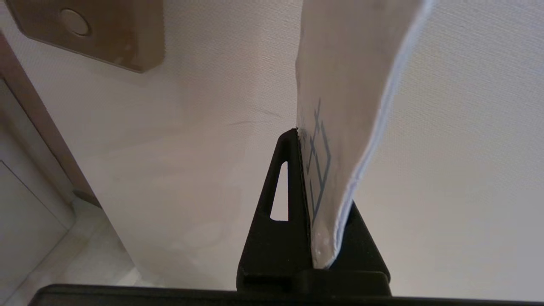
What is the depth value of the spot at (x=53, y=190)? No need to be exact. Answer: 0.73 metres
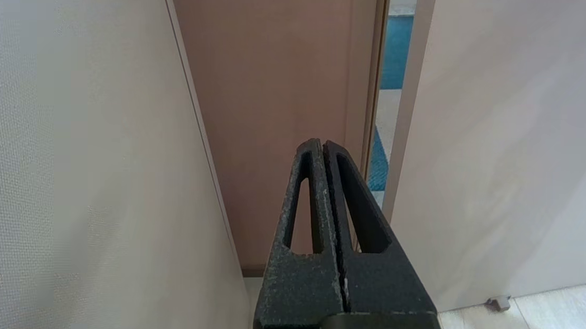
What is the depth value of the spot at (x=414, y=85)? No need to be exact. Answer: 0.50 metres
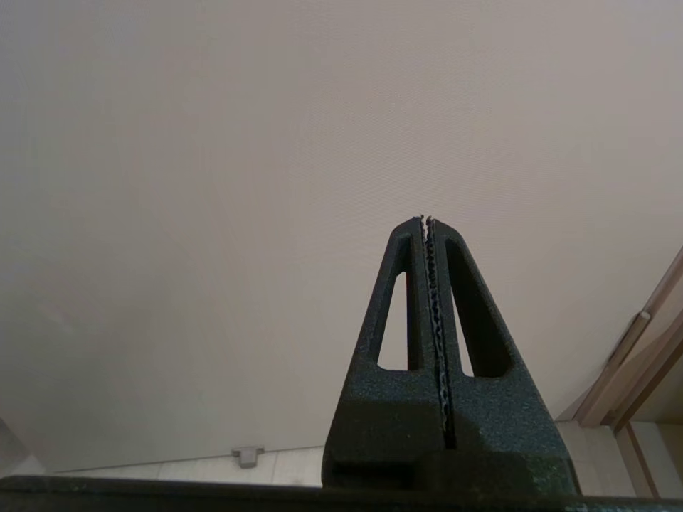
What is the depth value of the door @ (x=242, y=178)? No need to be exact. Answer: 0.39 metres
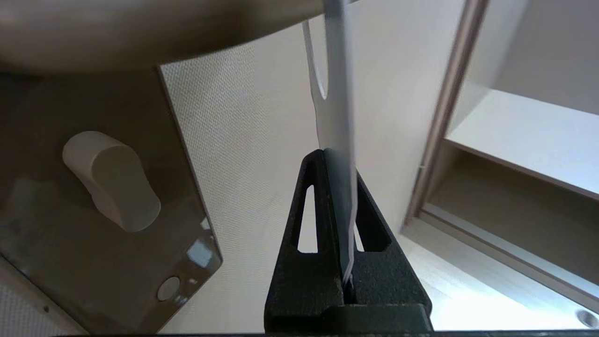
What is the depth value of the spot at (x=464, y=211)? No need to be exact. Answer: 1.24 metres
